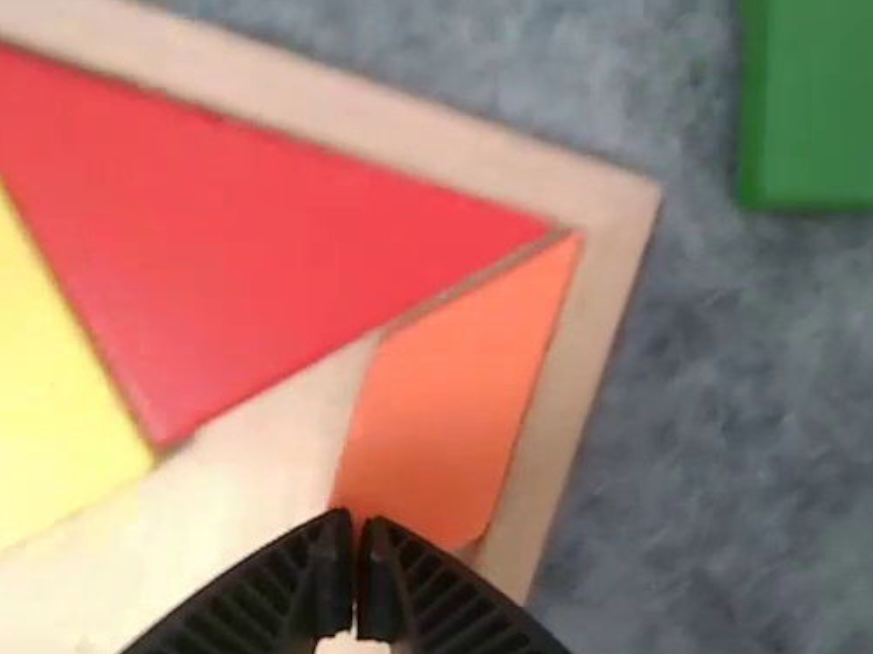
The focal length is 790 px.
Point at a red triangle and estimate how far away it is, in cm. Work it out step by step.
Location: (221, 251)
Edge pixels: (140, 419), (237, 121)
Size in the image = sqrt((237 - 140)^2 + (419 - 121)^2) = 313 px
Physical size: about 4.7 cm
Depth = focal length * physical size / size in the image = 790 * 4.7 / 313 = 11.9 cm
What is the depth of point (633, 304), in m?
0.131
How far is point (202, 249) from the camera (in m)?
0.120
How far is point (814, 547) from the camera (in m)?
0.137
